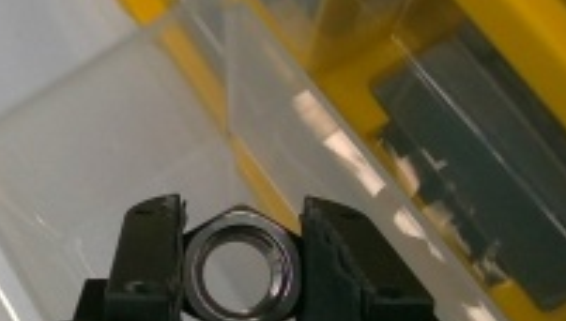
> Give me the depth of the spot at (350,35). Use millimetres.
Along the camera's viewing axis, the spot at (350,35) is 206 mm out.
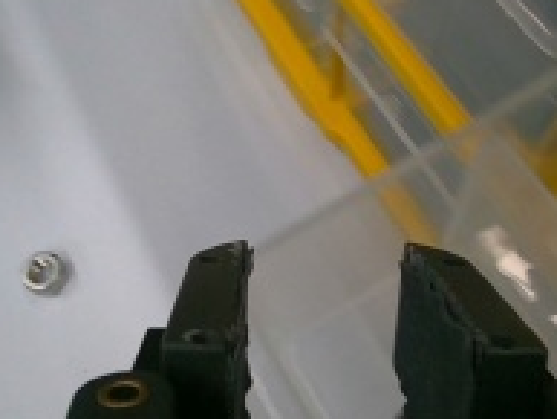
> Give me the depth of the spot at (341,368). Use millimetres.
Along the camera's viewing axis, the spot at (341,368) is 314 mm out.
